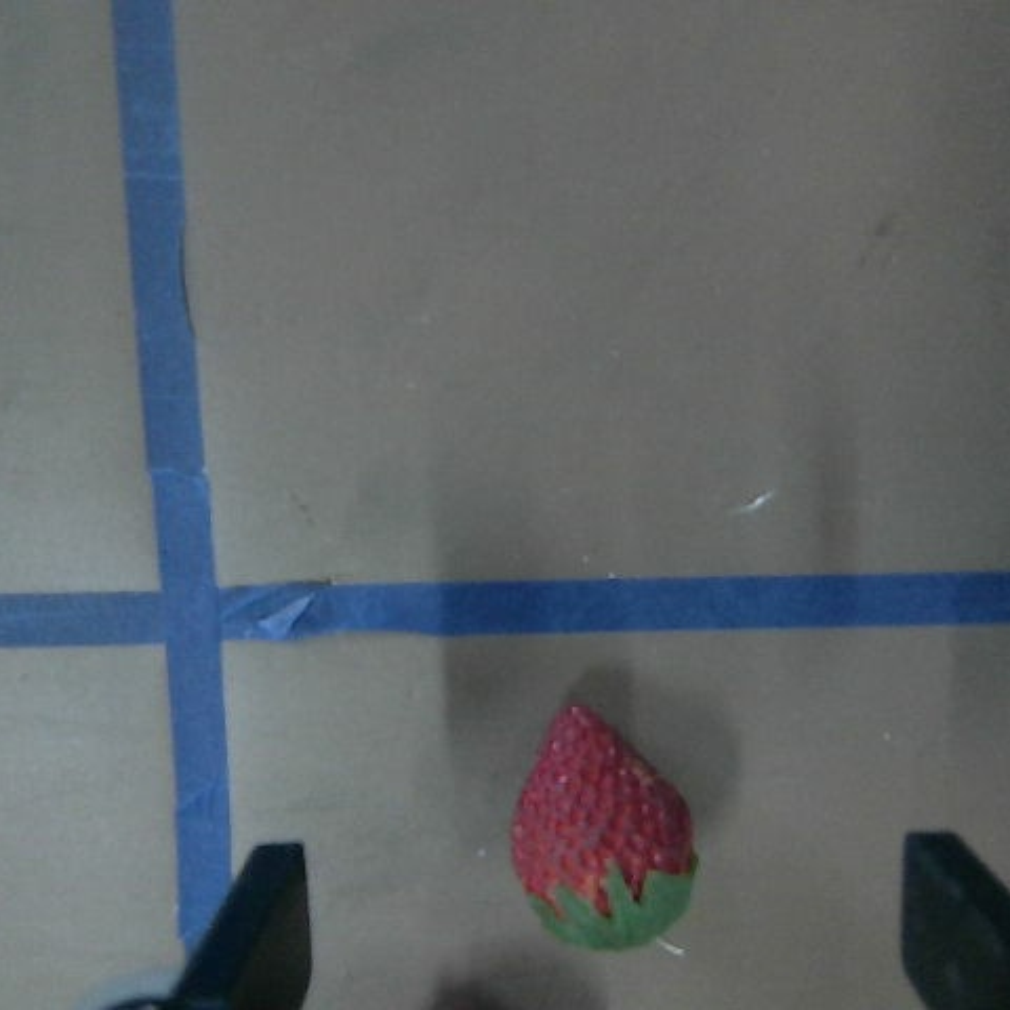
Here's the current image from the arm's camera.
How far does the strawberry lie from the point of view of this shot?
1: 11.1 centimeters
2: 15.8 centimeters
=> 2
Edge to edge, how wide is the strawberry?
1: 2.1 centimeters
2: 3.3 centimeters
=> 2
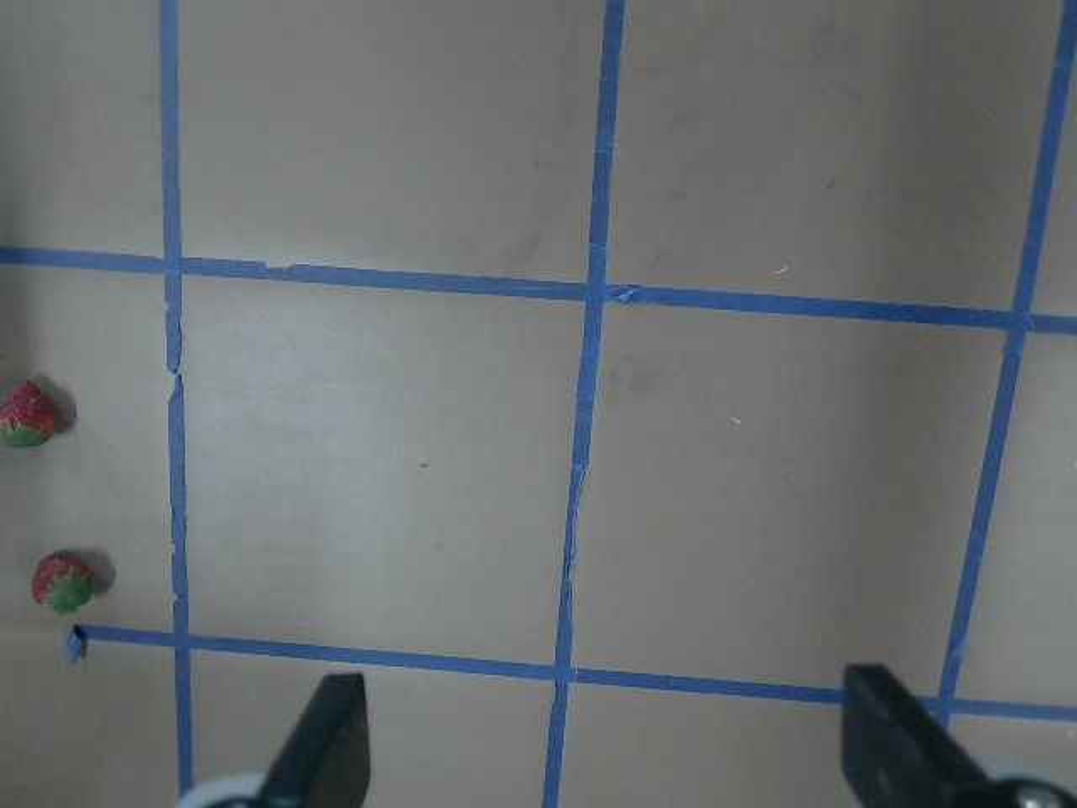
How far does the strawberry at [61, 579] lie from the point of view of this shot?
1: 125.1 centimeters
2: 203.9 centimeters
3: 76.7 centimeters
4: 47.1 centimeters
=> 4
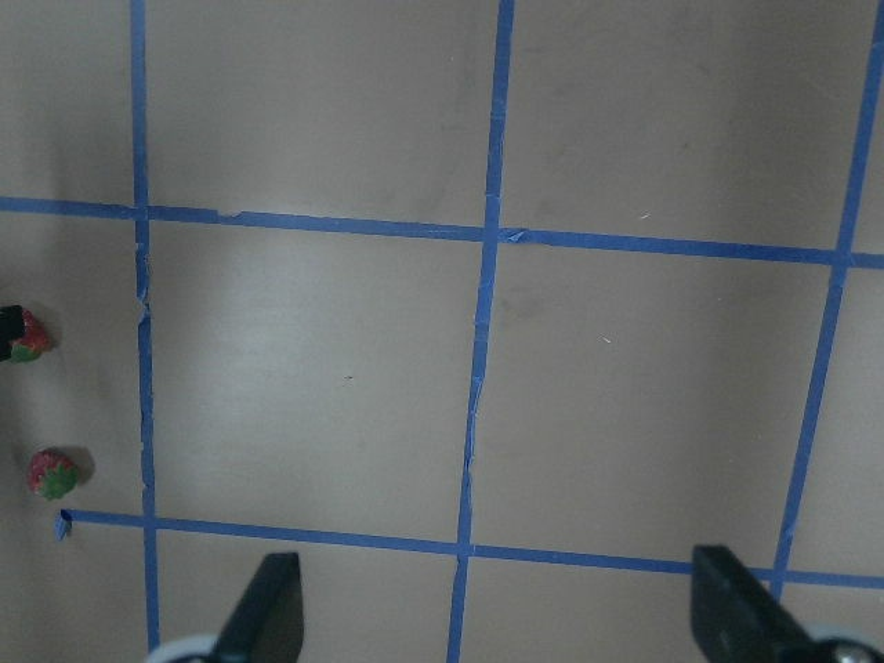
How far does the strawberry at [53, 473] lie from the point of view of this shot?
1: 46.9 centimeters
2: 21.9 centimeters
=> 1
